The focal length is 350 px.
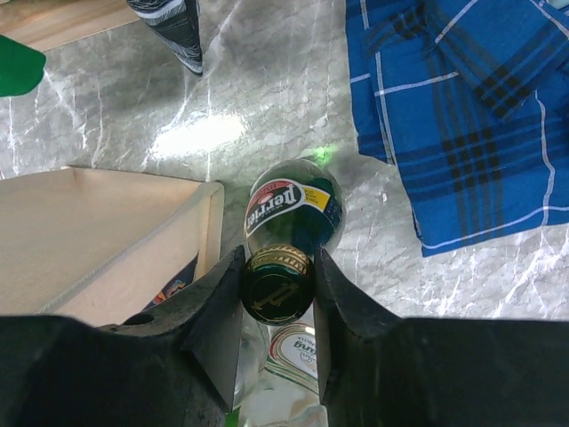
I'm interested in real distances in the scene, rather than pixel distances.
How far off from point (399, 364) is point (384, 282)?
0.30 m

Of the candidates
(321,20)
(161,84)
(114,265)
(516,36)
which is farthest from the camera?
(161,84)

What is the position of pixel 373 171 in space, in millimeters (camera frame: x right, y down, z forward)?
(70, -34, 295)

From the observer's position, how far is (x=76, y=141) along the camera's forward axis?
0.31 metres

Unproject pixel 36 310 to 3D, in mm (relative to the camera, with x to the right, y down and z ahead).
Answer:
(-93, 36, 127)

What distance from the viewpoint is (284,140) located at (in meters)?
0.29

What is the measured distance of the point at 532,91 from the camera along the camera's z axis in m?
0.23

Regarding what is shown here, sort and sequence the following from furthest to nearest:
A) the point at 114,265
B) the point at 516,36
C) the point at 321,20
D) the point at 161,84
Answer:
1. the point at 161,84
2. the point at 321,20
3. the point at 516,36
4. the point at 114,265

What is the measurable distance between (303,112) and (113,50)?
16.8 centimetres

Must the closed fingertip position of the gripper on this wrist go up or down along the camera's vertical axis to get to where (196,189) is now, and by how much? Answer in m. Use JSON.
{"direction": "up", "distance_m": 0.037}

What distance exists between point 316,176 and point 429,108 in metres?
0.11

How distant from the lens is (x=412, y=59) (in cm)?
24.8

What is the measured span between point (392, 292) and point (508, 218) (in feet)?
0.37

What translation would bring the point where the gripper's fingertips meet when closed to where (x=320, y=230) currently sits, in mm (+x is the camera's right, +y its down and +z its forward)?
(20, -9, 26)

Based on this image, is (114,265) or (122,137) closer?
(114,265)

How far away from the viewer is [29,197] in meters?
0.24

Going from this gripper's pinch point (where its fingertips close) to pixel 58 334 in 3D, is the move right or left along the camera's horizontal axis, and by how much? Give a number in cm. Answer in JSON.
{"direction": "left", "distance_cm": 1.7}

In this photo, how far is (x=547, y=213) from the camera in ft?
0.90

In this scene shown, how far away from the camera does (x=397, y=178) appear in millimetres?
295

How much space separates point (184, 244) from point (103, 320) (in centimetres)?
23.7

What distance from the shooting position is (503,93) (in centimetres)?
23.7

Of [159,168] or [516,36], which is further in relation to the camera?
[159,168]

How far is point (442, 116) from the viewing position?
249 millimetres

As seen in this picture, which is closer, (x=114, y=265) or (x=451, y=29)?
(x=114, y=265)

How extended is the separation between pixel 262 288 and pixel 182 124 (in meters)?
0.24

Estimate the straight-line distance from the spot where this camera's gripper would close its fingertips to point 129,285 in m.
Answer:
0.10

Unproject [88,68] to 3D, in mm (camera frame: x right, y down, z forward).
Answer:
(-173, -122, 295)
